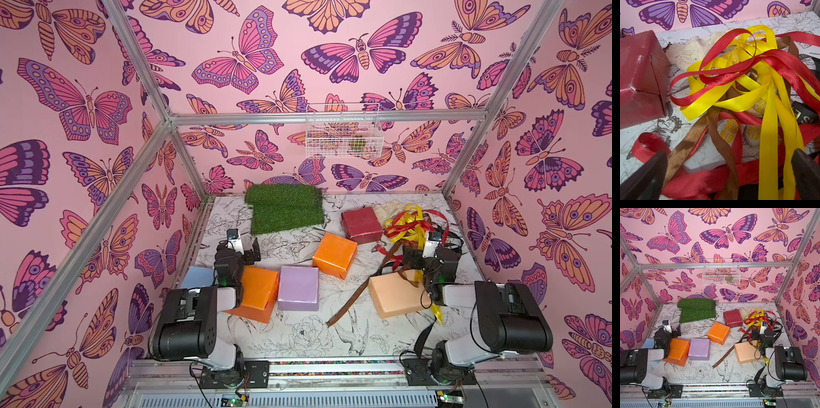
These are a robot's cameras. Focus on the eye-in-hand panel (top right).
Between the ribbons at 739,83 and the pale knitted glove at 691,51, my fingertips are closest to the ribbons.
